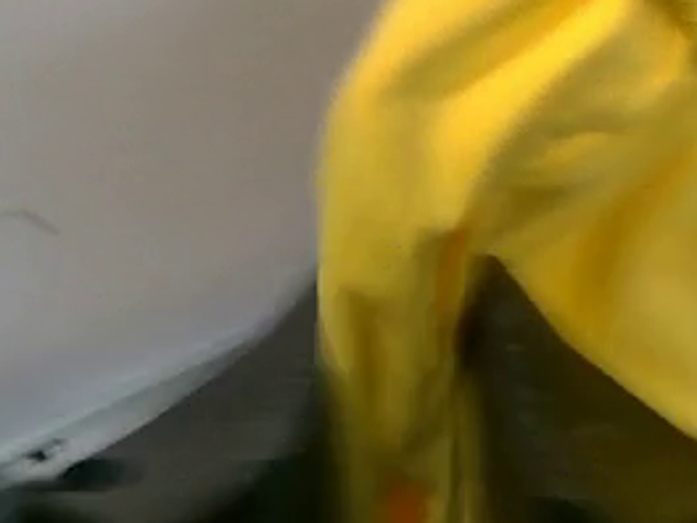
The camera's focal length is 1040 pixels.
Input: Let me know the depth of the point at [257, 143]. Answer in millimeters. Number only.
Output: 564
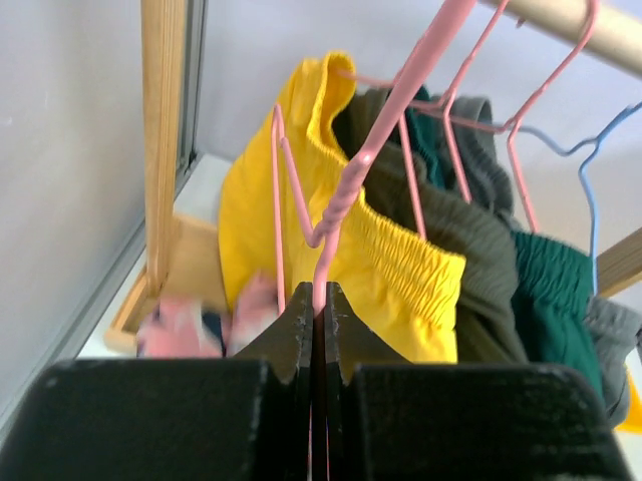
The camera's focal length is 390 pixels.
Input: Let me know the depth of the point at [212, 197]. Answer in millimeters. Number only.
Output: 758
